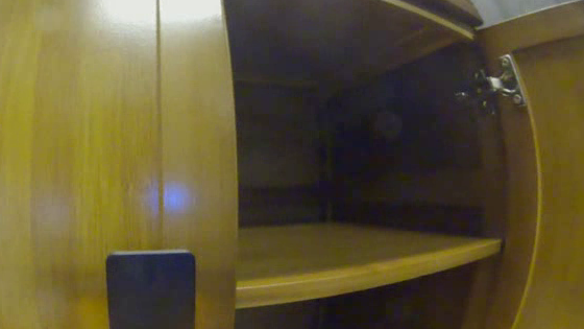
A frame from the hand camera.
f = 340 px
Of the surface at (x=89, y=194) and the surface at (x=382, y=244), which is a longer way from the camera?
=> The surface at (x=382, y=244)
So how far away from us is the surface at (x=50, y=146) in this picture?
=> Approximately 4.6 inches
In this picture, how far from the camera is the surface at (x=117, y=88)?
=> Approximately 5.3 inches
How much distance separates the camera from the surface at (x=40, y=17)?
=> Approximately 4.7 inches
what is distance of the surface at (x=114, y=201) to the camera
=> Approximately 5.1 inches
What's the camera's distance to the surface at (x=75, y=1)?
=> Approximately 5.1 inches
